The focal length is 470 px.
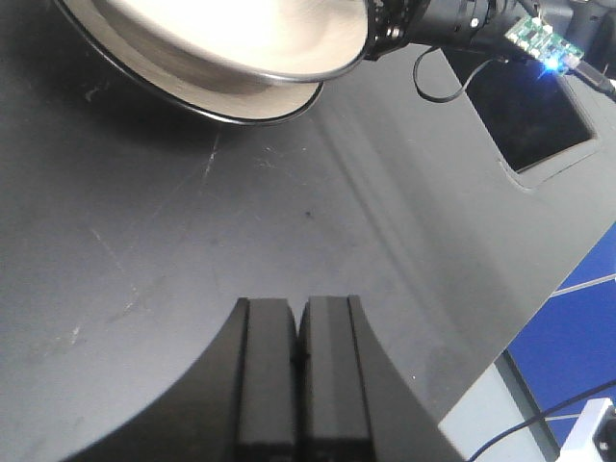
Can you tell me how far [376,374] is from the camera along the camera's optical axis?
85 mm

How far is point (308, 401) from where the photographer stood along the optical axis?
7.8cm

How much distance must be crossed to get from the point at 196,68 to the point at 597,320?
4.659 feet

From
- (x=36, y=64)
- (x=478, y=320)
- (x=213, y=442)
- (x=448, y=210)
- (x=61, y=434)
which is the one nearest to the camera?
(x=213, y=442)

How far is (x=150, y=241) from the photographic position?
0.295m

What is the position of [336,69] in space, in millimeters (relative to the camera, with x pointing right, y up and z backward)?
(25, 89, -303)

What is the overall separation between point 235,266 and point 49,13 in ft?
0.693

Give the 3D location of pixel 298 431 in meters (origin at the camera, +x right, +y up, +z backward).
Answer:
(0.000, -0.034, -0.074)

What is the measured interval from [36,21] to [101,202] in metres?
0.134

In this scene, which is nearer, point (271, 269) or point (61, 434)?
point (61, 434)

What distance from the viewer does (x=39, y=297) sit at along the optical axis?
0.246 metres

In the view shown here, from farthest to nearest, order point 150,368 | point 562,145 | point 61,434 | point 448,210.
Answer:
point 562,145
point 448,210
point 150,368
point 61,434

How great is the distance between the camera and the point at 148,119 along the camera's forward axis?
0.333 metres

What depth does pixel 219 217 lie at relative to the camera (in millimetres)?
334

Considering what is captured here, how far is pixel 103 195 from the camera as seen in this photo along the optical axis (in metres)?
0.290

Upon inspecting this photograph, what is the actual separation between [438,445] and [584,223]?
74.9 cm

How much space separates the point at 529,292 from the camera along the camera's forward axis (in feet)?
1.742

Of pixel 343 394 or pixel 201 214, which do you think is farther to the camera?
pixel 201 214

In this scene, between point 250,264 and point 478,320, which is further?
point 478,320

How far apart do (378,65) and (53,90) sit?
36.4 cm

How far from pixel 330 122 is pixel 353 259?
0.141 m

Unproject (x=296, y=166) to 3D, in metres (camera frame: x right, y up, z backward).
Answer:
(0.000, 0.038, -0.404)

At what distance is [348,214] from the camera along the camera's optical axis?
0.416 m
